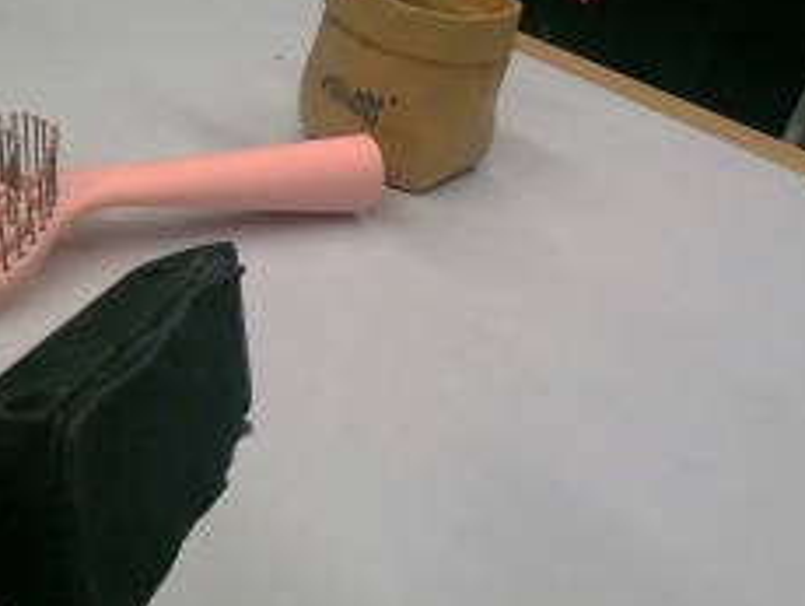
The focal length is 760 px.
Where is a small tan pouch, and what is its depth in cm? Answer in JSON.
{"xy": [411, 47], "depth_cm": 28.4}
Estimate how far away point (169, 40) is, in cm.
39.7
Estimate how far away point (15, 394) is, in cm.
6.0
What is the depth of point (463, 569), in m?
0.18
